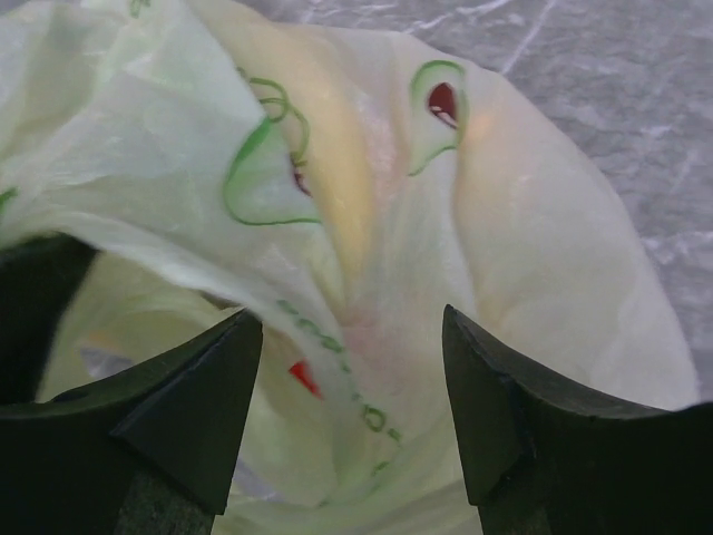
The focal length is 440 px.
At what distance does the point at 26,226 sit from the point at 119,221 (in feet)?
0.082

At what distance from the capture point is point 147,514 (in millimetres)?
77

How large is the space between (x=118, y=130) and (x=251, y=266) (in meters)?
0.058

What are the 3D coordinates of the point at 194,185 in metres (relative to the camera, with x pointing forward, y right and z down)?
(0.138, -0.054, -0.025)

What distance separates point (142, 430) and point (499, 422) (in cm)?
6.5

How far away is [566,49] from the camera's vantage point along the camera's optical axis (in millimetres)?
246

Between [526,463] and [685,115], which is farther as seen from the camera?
[685,115]

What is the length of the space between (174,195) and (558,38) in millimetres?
228

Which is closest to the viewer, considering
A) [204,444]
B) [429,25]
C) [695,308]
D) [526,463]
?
[526,463]

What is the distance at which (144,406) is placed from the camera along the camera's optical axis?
0.074 m

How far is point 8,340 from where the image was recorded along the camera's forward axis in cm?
12.0

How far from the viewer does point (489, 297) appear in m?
0.206

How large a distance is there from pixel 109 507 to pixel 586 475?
7.0 centimetres

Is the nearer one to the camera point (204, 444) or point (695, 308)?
point (204, 444)

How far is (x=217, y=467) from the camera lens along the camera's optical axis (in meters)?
0.108

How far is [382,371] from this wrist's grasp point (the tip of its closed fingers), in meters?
0.052

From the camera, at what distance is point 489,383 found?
0.093 metres

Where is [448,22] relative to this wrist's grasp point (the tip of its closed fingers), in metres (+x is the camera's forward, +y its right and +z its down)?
(0.094, 0.052, -0.154)

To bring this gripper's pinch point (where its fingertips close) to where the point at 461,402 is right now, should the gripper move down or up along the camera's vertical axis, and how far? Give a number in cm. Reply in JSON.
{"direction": "down", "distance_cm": 1.9}

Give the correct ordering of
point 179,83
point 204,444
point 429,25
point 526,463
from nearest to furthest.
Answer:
point 526,463 < point 204,444 < point 179,83 < point 429,25

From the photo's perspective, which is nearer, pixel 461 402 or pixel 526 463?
pixel 526 463

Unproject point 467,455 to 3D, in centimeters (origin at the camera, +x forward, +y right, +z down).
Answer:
(11.4, 2.7, 5.0)

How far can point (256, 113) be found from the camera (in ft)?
0.478

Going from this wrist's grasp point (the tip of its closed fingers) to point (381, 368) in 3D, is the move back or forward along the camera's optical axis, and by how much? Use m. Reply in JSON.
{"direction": "forward", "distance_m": 0.043}

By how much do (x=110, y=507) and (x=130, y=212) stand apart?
0.090 metres

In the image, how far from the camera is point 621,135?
25.4 cm

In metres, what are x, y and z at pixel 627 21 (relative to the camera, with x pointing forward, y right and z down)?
(0.245, 0.149, -0.138)
